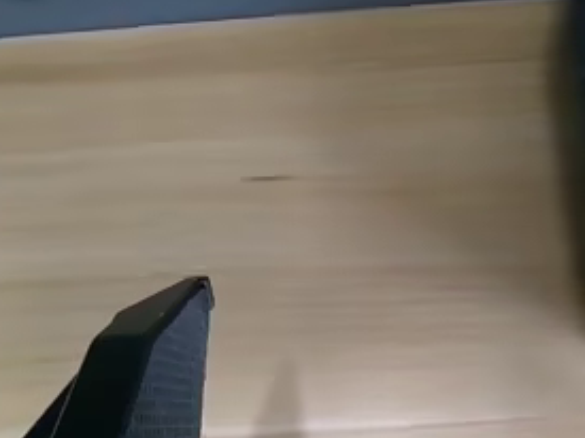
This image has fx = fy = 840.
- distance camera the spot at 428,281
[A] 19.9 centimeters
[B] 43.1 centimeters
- [A] 19.9 centimeters
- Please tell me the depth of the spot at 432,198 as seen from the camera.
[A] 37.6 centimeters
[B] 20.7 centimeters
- [B] 20.7 centimeters
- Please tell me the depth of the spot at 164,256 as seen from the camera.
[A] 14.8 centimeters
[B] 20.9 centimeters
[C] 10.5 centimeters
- [B] 20.9 centimeters
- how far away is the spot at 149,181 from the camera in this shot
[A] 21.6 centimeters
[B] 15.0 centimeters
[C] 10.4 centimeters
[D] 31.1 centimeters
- [A] 21.6 centimeters
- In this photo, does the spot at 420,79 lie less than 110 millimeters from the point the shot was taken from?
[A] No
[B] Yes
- [A] No
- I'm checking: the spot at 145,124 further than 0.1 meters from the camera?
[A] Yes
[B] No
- [A] Yes
